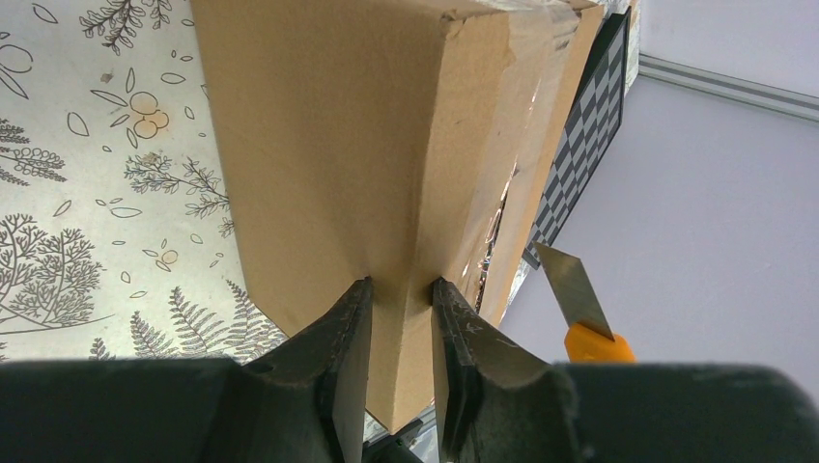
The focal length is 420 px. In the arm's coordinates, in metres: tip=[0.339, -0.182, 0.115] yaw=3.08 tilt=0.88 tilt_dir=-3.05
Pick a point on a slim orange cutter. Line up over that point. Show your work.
Slim orange cutter: pixel (592, 344)
Spot straight below the gripper: (405, 287)
Error right in the image ≈ 0.028 m
Error up in the image ≈ -0.010 m
Image right, in the arm's axes = (cos(yaw), sin(yaw)) = (cos(3.08), sin(3.08)) = (-0.998, 0.062)
Image up, in the arm's axes = (-sin(yaw), cos(yaw)) = (-0.062, -0.998)
Move = error right * image right + error up * image up = 0.028 * (-0.998, 0.062) + (-0.010) * (-0.062, -0.998) = (-0.027, 0.012) m
Goal = tip + move = (0.339, -0.182) + (-0.027, 0.012) = (0.312, -0.170) m
Distance to move = sqrt((-0.027)^2 + 0.012^2) = 0.030 m
Lined up before moving (within 0.02 m)? 0.030 >= 0.02, so no
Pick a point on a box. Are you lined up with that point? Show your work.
Box: pixel (382, 96)
Spot straight below the gripper: (405, 287)
Error right in the image ≈ 0.000 m
Error up in the image ≈ 0.069 m
Image right, in the arm's axes = (cos(yaw), sin(yaw)) = (cos(3.08), sin(3.08)) = (-0.998, 0.062)
Image up, in the arm's axes = (-sin(yaw), cos(yaw)) = (-0.062, -0.998)
Move = error right * image right + error up * image up = 0.000 * (-0.998, 0.062) + 0.069 * (-0.062, -0.998) = (-0.004, -0.069) m
Goal = tip + move = (0.339, -0.182) + (-0.004, -0.069) = (0.335, -0.251) m
Distance to move = sqrt((-0.004)^2 + (-0.069)^2) = 0.069 m
Lined up (within 0.02 m)? 0.069 >= 0.02, so no
